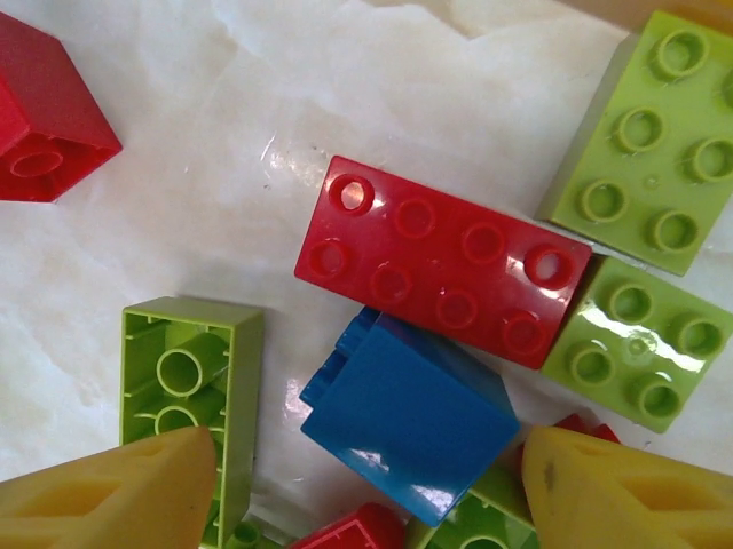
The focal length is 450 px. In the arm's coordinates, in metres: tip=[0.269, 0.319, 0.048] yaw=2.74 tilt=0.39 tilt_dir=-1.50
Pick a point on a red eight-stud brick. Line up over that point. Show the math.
Red eight-stud brick: at (442, 261)
Going straight down, the gripper lands at: (376, 431)
Error right in the picture ≈ 0.014 m
Error up in the picture ≈ 0.039 m
Picture right, in the arm's axes = (cos(yaw), sin(yaw)) = (cos(2.74), sin(2.74)) = (-0.920, 0.391)
Picture up, in the arm's axes = (-sin(yaw), cos(yaw)) = (-0.391, -0.920)
Move = error right · picture right + error up · picture up = 0.014 · (-0.920, 0.391) + 0.039 · (-0.391, -0.920) = (-0.028, -0.030) m
Target = tip + move = (0.269, 0.319) + (-0.028, -0.030) = (0.241, 0.289) m
Distance to move = √((-0.028)² + (-0.030)²) = 0.041 m
Already lined up (within 0.02 m)? 0.041 ≥ 0.02, so no
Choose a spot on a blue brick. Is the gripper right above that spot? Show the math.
Blue brick: at (412, 412)
Going straight down, the gripper lands at: (376, 431)
Error right in the picture ≈ 0.008 m
Error up in the picture ≈ 0.006 m
Picture right, in the arm's axes = (cos(yaw), sin(yaw)) = (cos(2.74), sin(2.74)) = (-0.920, 0.391)
Picture up, in the arm's axes = (-sin(yaw), cos(yaw)) = (-0.391, -0.920)
Move = error right · picture right + error up · picture up = 0.008 · (-0.920, 0.391) + 0.006 · (-0.391, -0.920) = (-0.010, -0.002) m
Target = tip + move = (0.269, 0.319) + (-0.010, -0.002) = (0.259, 0.317) m
Distance to move = √((-0.010)² + (-0.002)²) = 0.010 m
Lined up (within 0.02 m)? 0.010 < 0.02, so yes
